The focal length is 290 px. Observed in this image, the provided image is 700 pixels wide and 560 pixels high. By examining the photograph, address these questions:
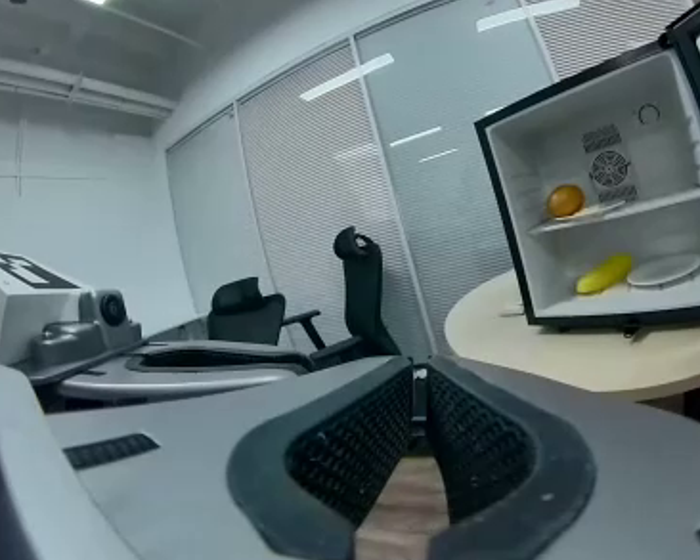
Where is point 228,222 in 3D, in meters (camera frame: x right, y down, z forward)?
(-1.008, -0.439, 2.350)

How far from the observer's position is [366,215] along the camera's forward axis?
5.748 feet

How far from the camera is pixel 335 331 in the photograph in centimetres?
206.4

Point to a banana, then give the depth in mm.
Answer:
(605, 280), 457 mm

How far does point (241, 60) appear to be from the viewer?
1988 millimetres

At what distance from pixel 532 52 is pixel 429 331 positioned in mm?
1771

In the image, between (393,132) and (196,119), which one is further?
(196,119)

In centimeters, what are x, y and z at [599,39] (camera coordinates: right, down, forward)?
(131.6, -128.6, 83.8)

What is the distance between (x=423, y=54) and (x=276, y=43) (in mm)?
1227

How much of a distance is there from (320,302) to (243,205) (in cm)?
97.1

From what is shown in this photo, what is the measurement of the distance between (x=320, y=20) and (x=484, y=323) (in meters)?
2.239

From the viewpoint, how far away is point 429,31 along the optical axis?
4.240ft

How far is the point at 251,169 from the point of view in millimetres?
2120

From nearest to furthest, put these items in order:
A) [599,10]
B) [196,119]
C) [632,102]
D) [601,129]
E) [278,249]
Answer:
1. [632,102]
2. [601,129]
3. [599,10]
4. [278,249]
5. [196,119]

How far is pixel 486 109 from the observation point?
49.92 inches

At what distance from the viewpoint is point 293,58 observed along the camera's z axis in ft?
5.761

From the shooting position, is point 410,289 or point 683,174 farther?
point 410,289

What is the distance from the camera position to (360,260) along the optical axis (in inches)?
62.62

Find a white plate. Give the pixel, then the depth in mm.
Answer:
(666, 272), 356 mm

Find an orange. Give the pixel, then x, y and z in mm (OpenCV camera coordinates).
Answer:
(565,201), at (428, -145, 460)
